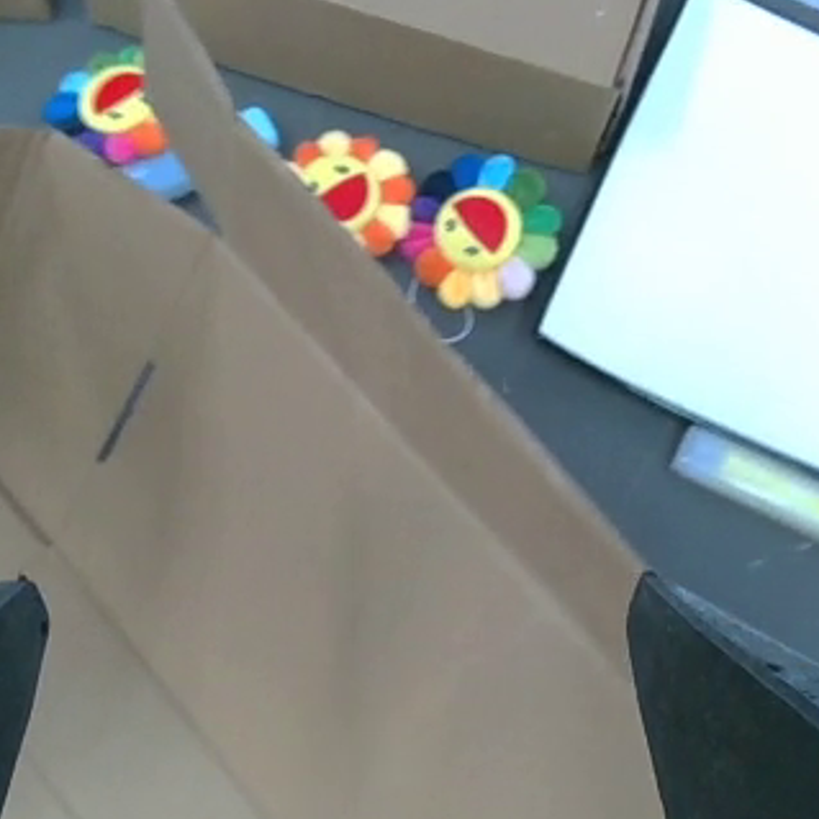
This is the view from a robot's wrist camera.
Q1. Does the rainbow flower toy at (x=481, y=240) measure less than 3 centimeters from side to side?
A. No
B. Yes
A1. A. No

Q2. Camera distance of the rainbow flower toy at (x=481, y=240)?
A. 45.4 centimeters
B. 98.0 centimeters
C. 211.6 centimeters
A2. A. 45.4 centimeters

